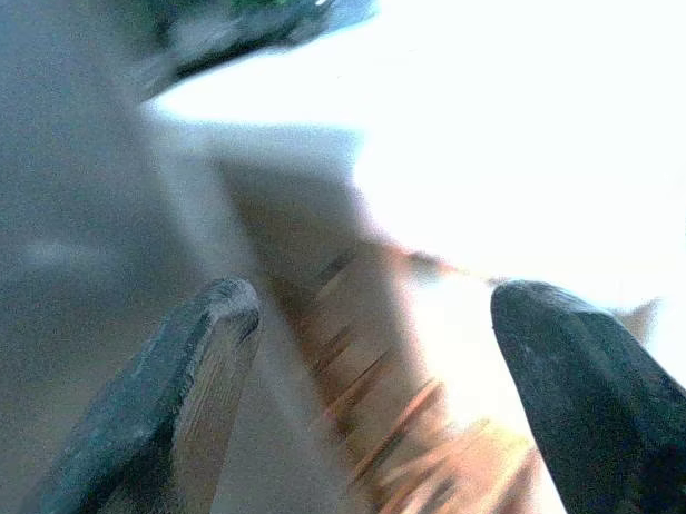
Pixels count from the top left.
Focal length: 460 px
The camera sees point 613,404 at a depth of 6.2 cm.
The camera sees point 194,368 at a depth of 6.6 cm.
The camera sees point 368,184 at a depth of 23.8 cm.
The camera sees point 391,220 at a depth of 24.2 cm.
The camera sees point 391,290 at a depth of 28.6 cm.
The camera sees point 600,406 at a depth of 6.4 cm.
